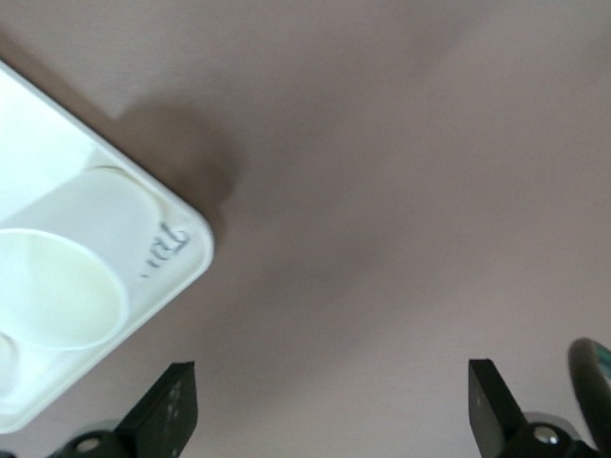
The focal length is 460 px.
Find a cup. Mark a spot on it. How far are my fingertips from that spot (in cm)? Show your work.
Where the fingertips would meet: at (332, 367), depth ≈ 16.4 cm
Cup: at (40, 292), depth ≈ 24.0 cm
Ahead = object depth - fingertip depth = 24.0 - 16.4 = 7.6 cm
Right of the fingertips ≈ -15.8 cm
Down from the fingertips ≈ -1.1 cm
Total distance = √(ahead² + right² + down²) = √(7.6² + (-15.8)² + (-1.1)²) = 17.6 cm
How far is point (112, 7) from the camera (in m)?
0.237
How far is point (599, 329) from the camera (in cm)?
36.2
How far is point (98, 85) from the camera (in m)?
0.258
